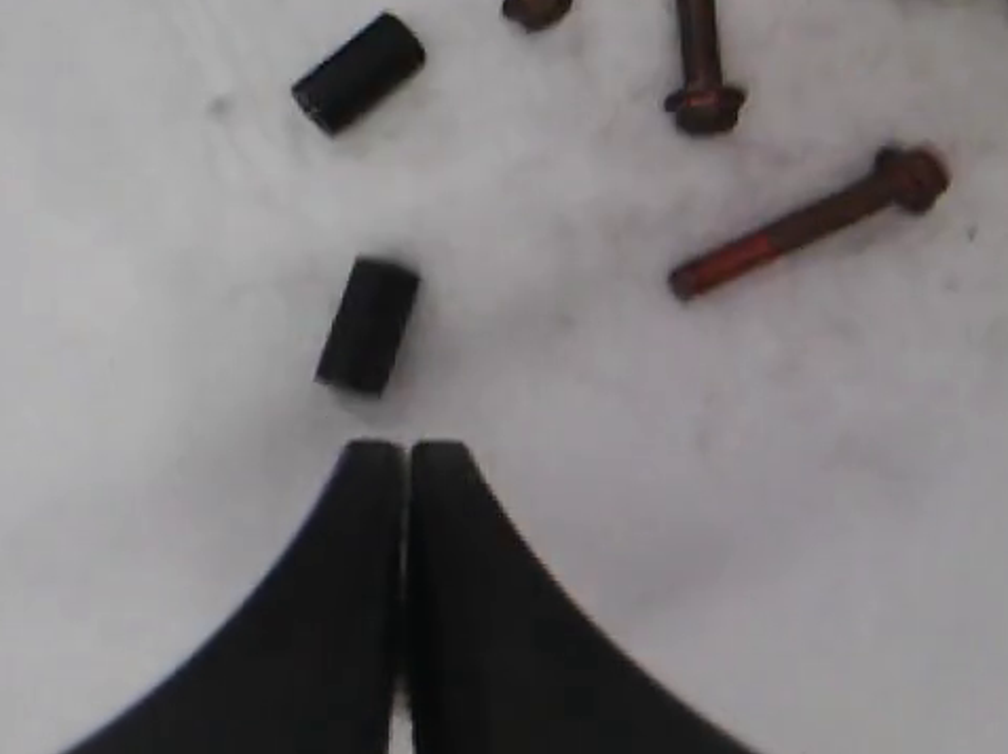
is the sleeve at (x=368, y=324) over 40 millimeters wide nope
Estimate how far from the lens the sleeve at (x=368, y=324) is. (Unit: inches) 10.7 inches
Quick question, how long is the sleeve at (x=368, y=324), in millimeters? 37 millimeters
